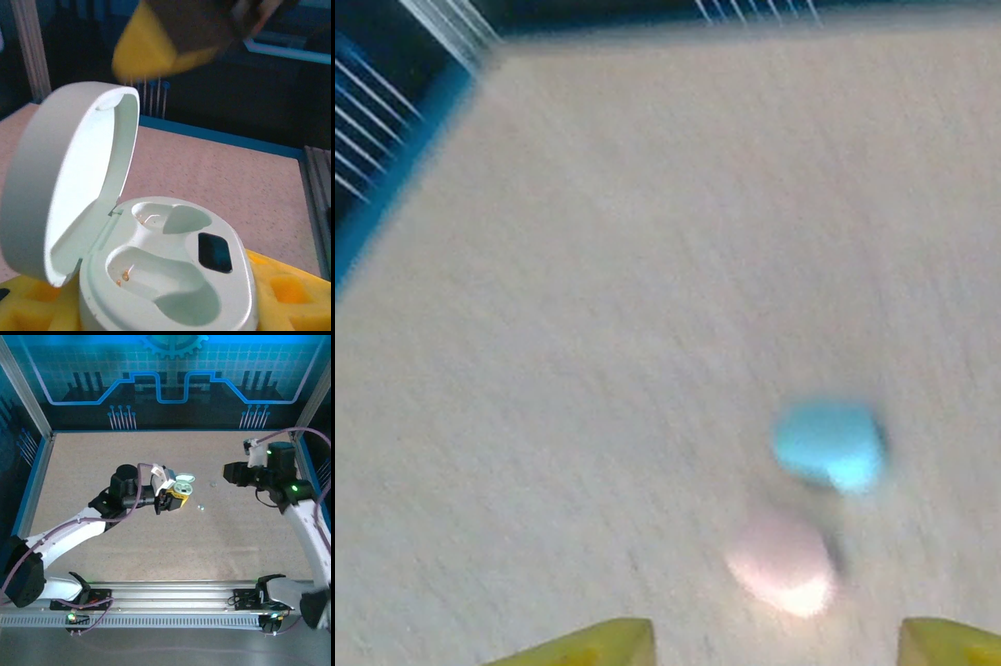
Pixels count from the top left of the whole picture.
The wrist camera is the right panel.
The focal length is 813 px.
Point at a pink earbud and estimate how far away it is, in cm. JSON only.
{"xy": [785, 565], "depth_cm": 39.3}
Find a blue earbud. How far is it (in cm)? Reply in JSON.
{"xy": [830, 441], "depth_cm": 41.4}
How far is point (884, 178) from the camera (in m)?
0.519
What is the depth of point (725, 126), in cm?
61.8
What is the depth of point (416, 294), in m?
0.695
